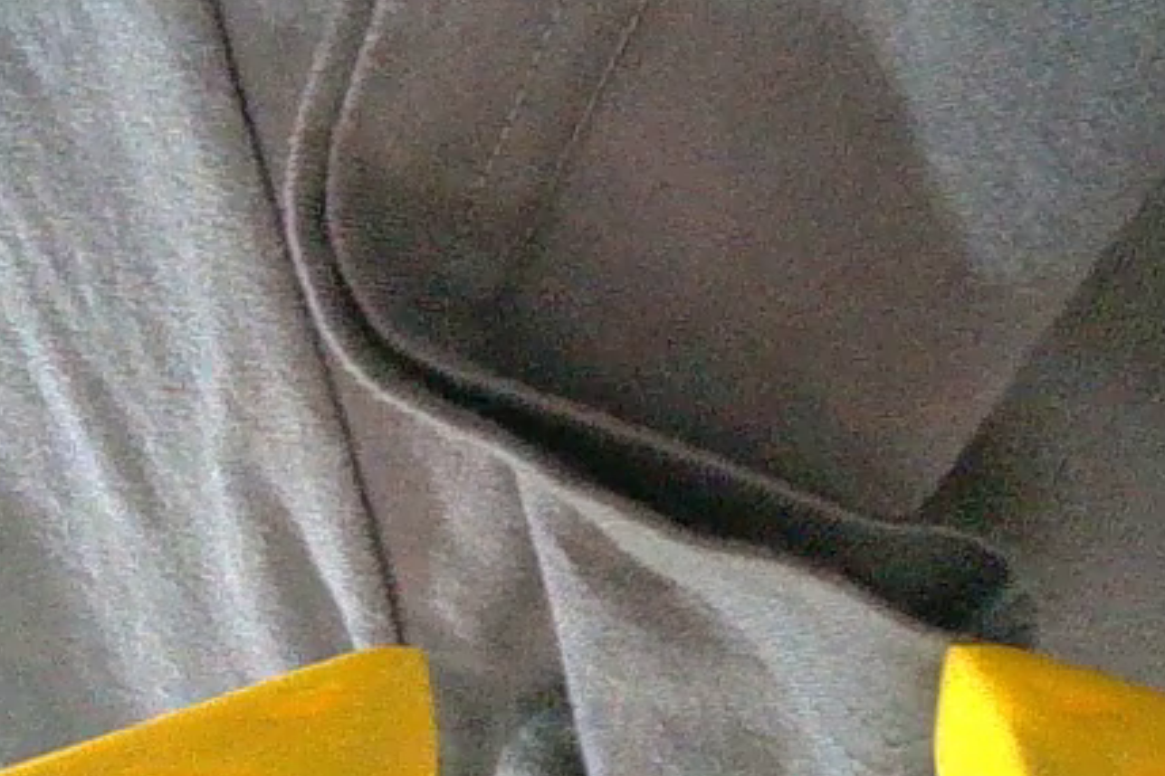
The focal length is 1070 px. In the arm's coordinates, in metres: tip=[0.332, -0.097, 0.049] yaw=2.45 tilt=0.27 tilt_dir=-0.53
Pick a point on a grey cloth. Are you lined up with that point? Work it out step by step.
Grey cloth: pixel (693, 39)
Where the gripper would land: (716, 601)
Error right in the picture ~ -0.007 m
Error up in the picture ~ 0.049 m
Picture right, in the arm's axes = (cos(yaw), sin(yaw)) = (cos(2.45), sin(2.45)) = (-0.770, 0.638)
Picture up, in the arm's axes = (-sin(yaw), cos(yaw)) = (-0.638, -0.770)
Move = error right * picture right + error up * picture up = -0.007 * (-0.770, 0.638) + 0.049 * (-0.638, -0.770) = (-0.026, -0.042) m
Goal = tip + move = (0.332, -0.097) + (-0.026, -0.042) = (0.306, -0.139) m
Length of the move = sqrt((-0.026)**2 + (-0.042)**2) = 0.049 m
Lined up (within 0.02 m)? 0.049 >= 0.02, so no
